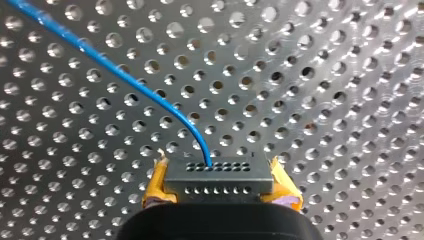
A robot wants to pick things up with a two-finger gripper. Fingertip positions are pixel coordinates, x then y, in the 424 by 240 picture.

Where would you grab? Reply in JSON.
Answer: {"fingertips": [[134, 100], [144, 54]]}

